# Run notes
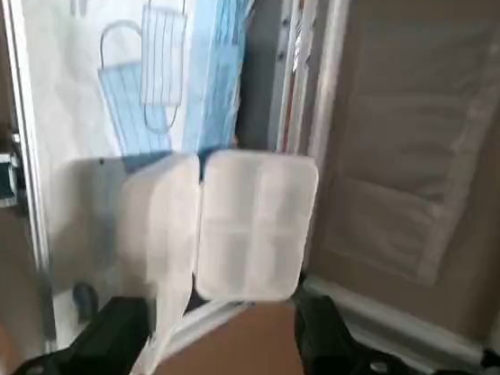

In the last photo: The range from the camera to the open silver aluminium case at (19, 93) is 11.9 centimetres.
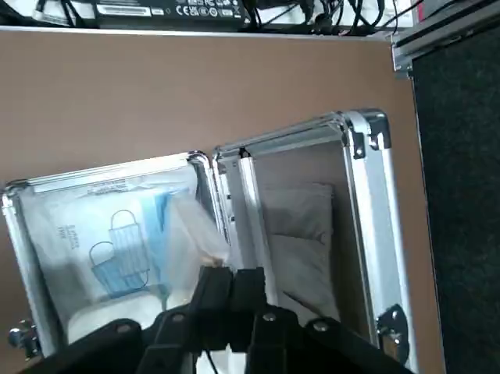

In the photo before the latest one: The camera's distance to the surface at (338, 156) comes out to 25.6 centimetres.
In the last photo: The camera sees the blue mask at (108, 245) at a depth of 26.7 centimetres.
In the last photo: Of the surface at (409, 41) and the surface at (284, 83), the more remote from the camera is the surface at (409, 41).
